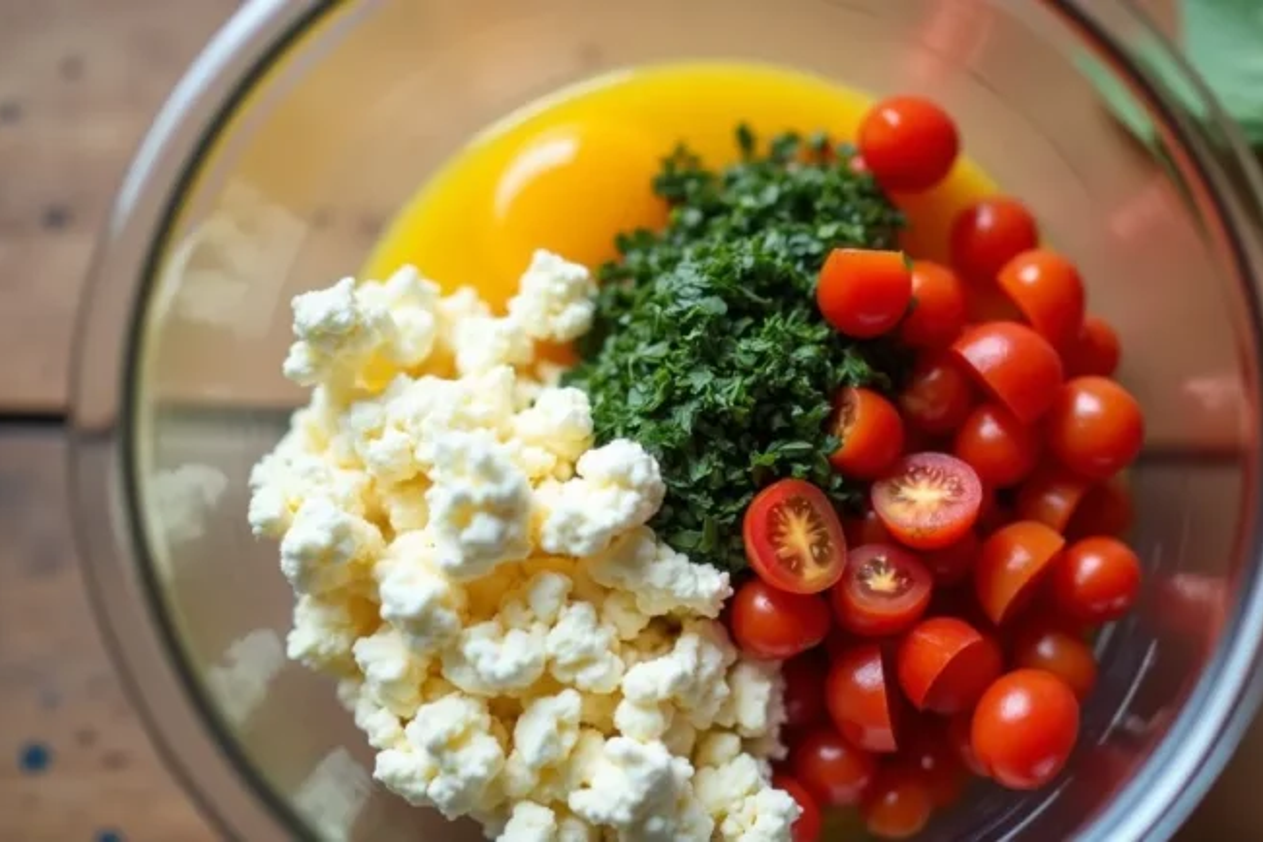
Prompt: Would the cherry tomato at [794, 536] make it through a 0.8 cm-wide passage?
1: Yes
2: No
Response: 2: No

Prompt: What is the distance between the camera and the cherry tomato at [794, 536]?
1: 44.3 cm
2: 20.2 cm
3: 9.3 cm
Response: 1: 44.3 cm

